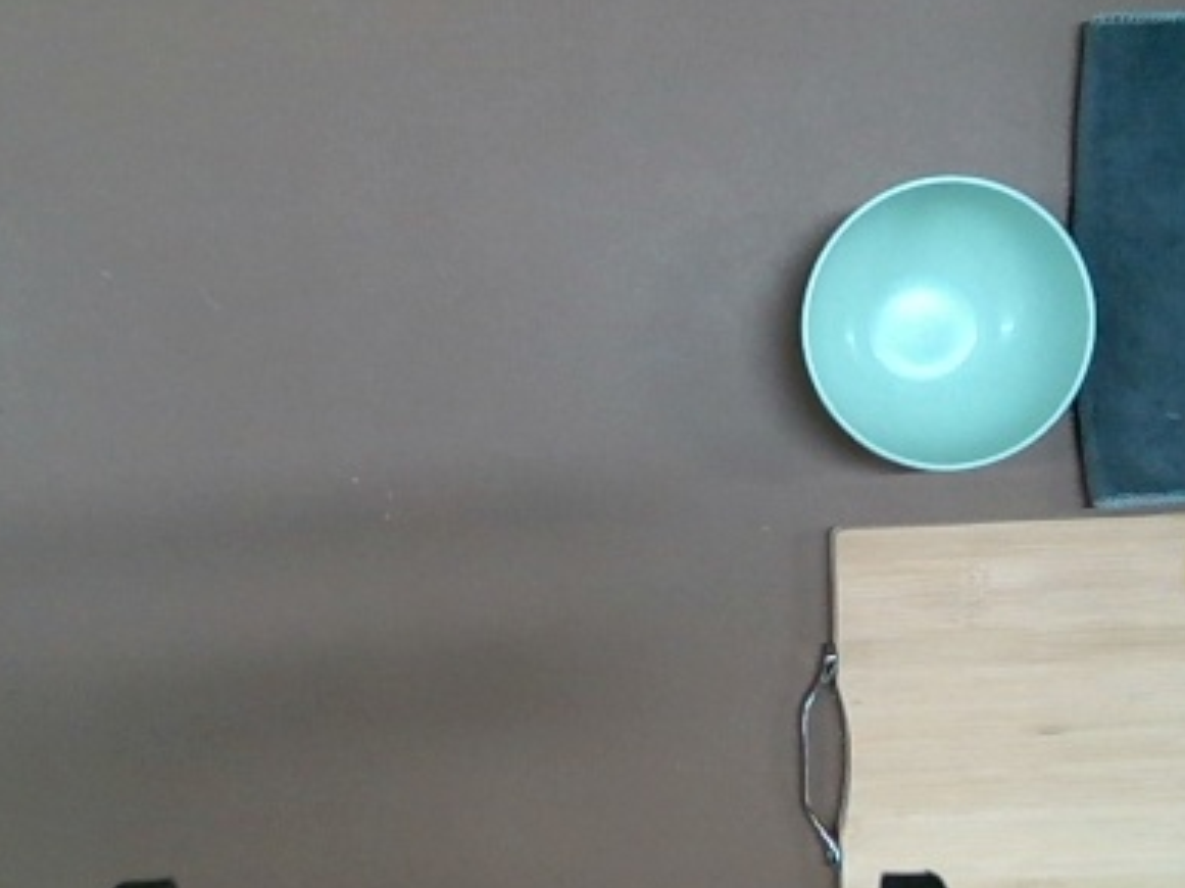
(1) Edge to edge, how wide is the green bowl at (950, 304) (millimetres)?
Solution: about 132 millimetres
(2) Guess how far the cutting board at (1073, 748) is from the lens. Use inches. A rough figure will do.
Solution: about 23 inches
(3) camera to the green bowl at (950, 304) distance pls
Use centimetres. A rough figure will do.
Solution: about 58 centimetres
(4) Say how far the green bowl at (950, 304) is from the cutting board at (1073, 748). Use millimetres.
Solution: about 232 millimetres
